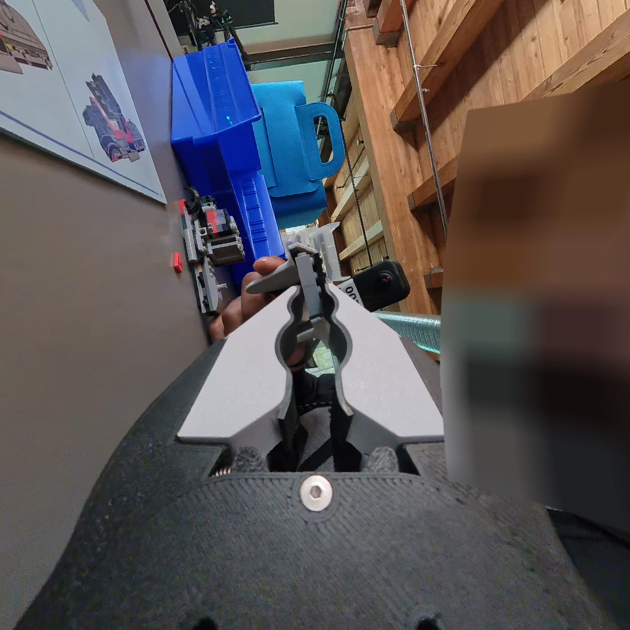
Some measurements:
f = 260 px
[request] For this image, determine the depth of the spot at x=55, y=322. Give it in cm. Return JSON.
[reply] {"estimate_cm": 8.8}
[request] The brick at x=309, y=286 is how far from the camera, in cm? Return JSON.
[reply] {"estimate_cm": 14.0}
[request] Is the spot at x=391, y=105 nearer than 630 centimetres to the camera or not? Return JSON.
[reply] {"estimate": true}
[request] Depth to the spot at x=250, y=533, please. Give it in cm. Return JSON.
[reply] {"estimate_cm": 4.5}
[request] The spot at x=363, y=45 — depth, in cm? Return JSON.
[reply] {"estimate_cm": 385.3}
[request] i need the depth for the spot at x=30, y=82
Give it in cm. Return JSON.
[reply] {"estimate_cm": 10.1}
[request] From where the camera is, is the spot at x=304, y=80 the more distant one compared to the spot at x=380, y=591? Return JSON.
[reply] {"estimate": true}
